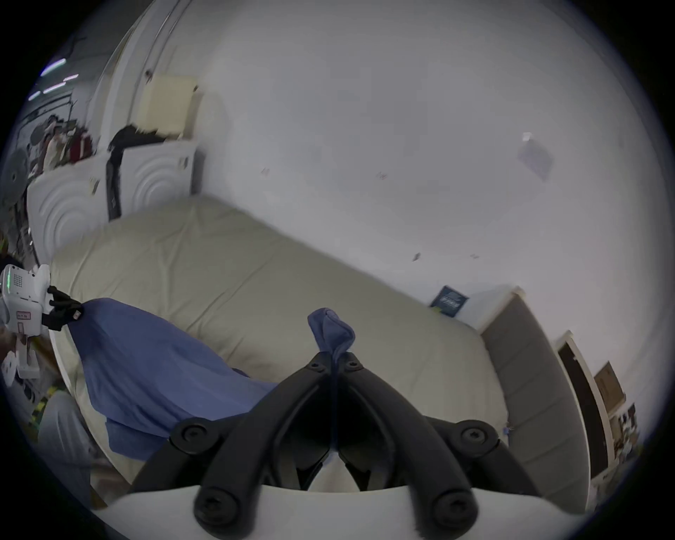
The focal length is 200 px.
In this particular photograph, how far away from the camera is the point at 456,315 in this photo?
102.7cm

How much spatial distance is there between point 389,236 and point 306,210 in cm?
46.8

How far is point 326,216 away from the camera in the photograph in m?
1.039

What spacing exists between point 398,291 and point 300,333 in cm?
59.6

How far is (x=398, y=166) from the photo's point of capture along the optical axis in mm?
827

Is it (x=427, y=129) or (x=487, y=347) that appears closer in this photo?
(x=427, y=129)

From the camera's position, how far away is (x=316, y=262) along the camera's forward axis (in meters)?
0.936

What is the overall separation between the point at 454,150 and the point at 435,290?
0.726 metres

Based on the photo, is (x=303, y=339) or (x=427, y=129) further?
(x=427, y=129)

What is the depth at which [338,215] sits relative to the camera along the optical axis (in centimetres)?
101.8

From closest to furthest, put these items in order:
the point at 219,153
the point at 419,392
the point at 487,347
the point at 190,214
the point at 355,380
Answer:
the point at 355,380
the point at 419,392
the point at 487,347
the point at 190,214
the point at 219,153

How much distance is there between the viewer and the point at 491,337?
0.792 metres

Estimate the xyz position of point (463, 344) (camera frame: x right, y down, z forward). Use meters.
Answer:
(0.588, 0.347, 0.776)

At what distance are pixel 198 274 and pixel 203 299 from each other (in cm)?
12.2

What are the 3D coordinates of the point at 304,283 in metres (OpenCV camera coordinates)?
(-0.129, 0.051, 0.779)

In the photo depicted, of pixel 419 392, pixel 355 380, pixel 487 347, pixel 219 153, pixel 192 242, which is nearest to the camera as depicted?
pixel 355 380

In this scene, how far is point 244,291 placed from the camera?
2.029 feet

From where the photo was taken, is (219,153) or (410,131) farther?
(219,153)

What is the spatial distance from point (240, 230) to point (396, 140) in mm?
872

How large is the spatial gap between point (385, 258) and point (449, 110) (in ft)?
2.732

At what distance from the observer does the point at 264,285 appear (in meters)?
0.683

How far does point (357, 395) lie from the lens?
0.236 ft

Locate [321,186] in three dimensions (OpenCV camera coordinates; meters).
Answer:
(-0.083, -0.434, 0.979)
